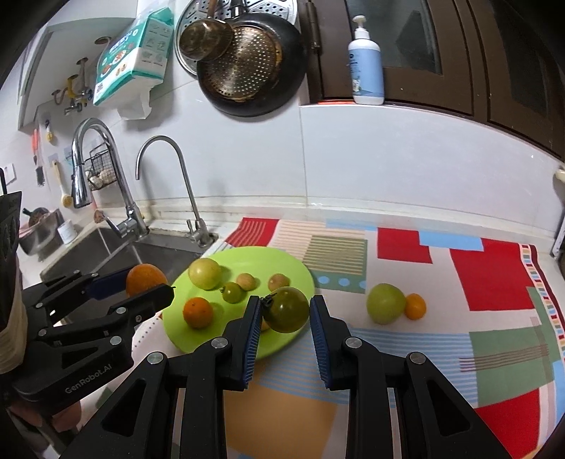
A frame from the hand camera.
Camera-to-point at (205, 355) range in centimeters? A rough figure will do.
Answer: 6
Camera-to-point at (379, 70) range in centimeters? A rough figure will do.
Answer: 27
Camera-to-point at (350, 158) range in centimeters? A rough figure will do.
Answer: 37
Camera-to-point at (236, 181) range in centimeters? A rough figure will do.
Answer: 48
